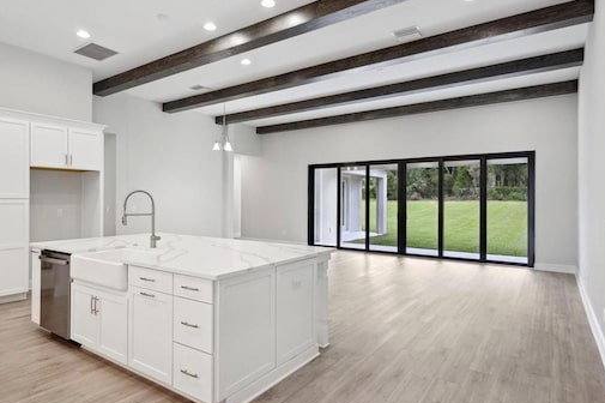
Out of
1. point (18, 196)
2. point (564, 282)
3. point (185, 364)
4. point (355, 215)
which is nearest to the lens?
point (185, 364)

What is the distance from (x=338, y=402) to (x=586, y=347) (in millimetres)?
2498

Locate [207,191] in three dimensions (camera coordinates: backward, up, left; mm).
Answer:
(-8751, 241, 2230)

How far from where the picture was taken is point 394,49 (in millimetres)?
4941

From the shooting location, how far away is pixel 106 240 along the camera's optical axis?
392 centimetres

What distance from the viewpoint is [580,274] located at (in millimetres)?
6029

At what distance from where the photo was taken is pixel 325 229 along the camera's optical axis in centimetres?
976

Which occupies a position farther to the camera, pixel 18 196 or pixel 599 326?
pixel 18 196

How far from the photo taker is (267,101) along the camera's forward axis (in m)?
7.69

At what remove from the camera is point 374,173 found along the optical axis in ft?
29.0

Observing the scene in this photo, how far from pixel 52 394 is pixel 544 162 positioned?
25.4 ft

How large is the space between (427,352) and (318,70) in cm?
403

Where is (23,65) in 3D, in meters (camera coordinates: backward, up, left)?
(-4.80, 1.81, 3.72)

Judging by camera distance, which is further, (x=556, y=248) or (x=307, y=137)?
(x=307, y=137)

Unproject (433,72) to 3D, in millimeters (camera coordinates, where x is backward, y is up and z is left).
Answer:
(-6007, 2002, -2009)

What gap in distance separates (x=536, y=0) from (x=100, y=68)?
5.64 metres

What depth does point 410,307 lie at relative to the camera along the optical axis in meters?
4.62

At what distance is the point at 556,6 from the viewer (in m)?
4.00

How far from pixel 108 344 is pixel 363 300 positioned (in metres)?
3.04

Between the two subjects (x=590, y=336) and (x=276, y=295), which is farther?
(x=590, y=336)

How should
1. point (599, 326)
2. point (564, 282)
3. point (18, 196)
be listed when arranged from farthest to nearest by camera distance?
point (564, 282) > point (18, 196) > point (599, 326)

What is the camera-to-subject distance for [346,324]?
3986 mm

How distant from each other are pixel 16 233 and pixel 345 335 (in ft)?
13.5
